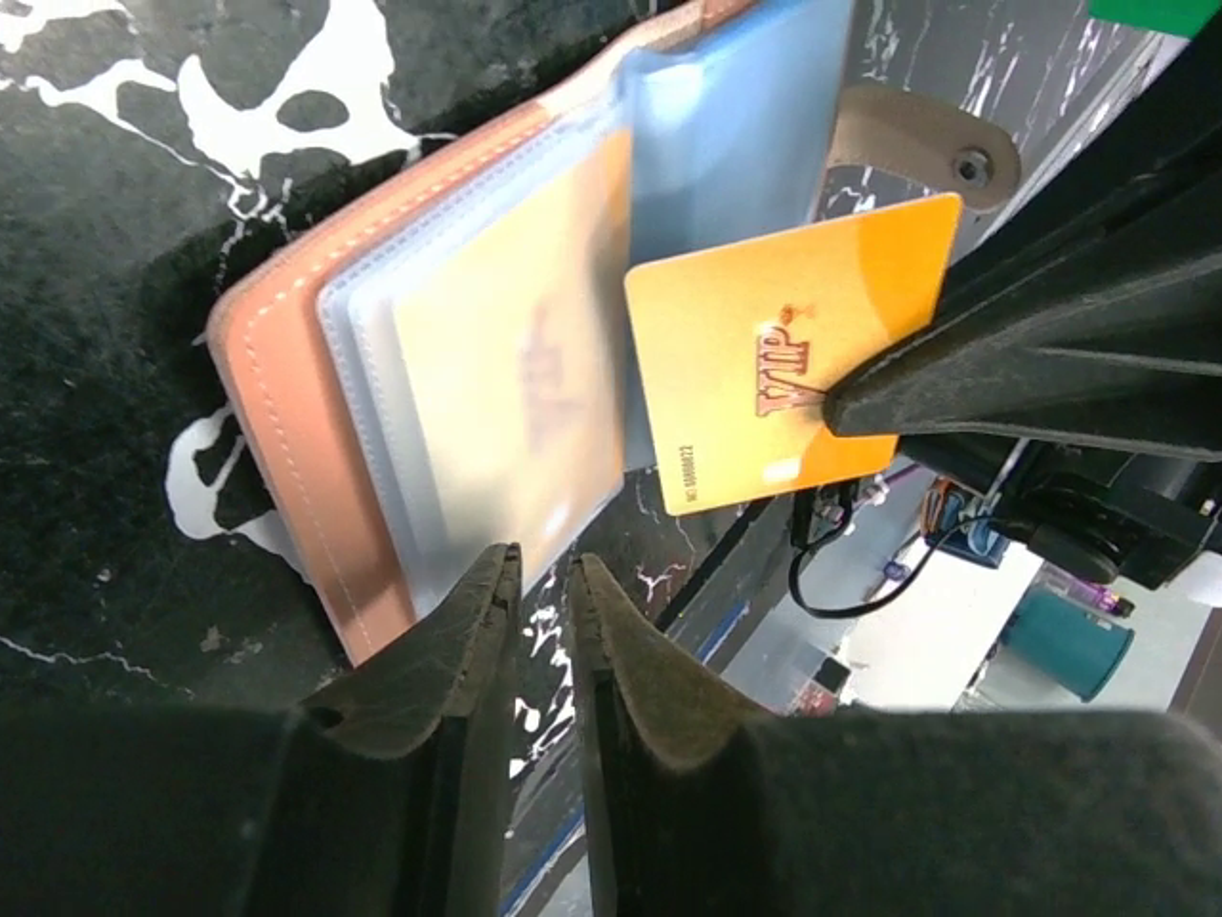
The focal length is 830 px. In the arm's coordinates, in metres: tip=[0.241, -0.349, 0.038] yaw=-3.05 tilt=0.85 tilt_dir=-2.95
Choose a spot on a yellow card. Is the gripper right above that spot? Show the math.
Yellow card: pixel (762, 314)
Going straight down, the gripper lands at: (494, 531)
Gap right in the picture ≈ 0.047 m
Gap up in the picture ≈ 0.035 m
Picture right, in the arm's axes = (cos(yaw), sin(yaw)) = (cos(-3.05), sin(-3.05)) = (-0.996, -0.091)
Picture up, in the arm's axes = (-sin(yaw), cos(yaw)) = (0.091, -0.996)
Move = gap right · picture right + gap up · picture up = 0.047 · (-0.996, -0.091) + 0.035 · (0.091, -0.996) = (-0.044, -0.039) m
Goal = tip + move = (0.241, -0.349) + (-0.044, -0.039) = (0.197, -0.388) m
Length of the move = √((-0.044)² + (-0.039)²) = 0.059 m
Lined up (within 0.02 m)? 0.059 ≥ 0.02, so no
